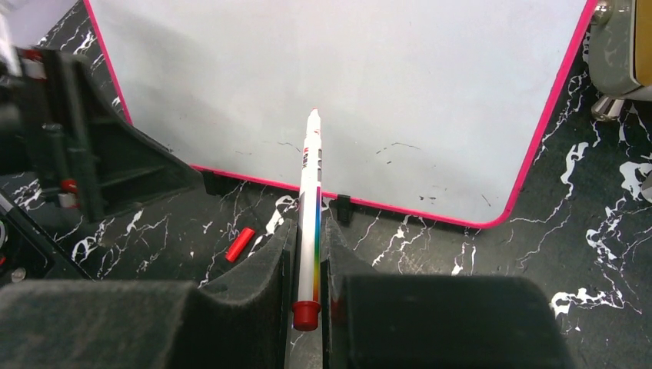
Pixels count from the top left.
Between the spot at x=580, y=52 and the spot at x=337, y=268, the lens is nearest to the spot at x=337, y=268.
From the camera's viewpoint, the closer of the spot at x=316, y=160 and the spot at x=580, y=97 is the spot at x=316, y=160.
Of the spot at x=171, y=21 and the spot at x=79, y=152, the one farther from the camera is the spot at x=171, y=21.
